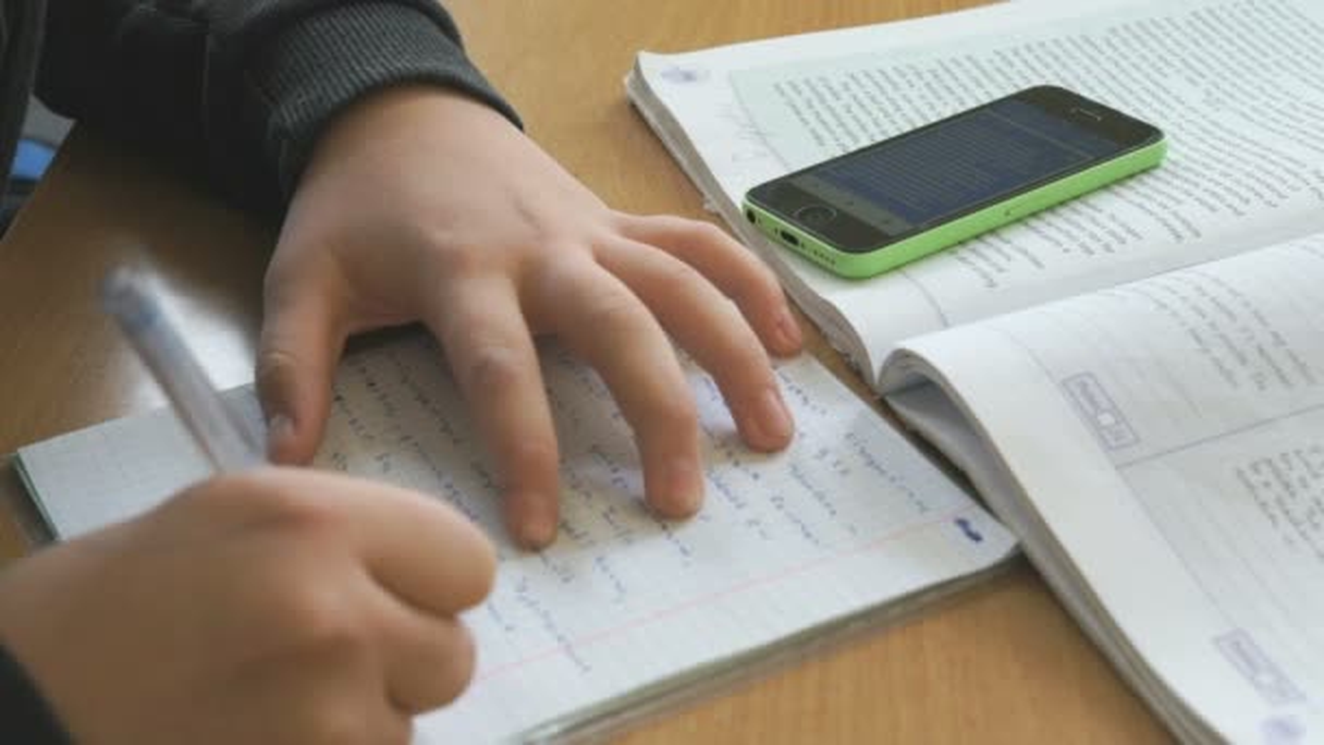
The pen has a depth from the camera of 48.3 cm.
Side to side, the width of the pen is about 0.9 cm.
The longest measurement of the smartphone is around 12.2 cm.
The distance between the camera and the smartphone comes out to 69.1 cm.
